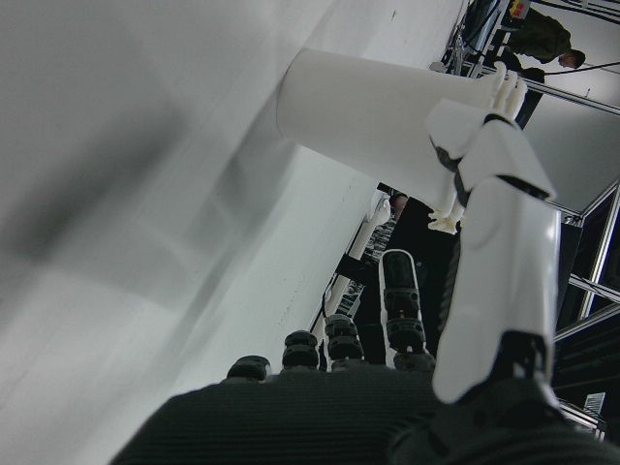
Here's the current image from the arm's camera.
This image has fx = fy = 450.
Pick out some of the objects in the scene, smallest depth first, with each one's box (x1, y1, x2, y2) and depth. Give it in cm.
1. cream plastic part: [433, 177, 560, 402], 8.2 cm
2. cream plastic part: [504, 78, 528, 119], 20.8 cm
3. cream plastic part: [493, 63, 517, 111], 21.1 cm
4. white cylinder: [277, 50, 503, 215], 22.6 cm
5. cream plastic part: [428, 200, 464, 235], 24.3 cm

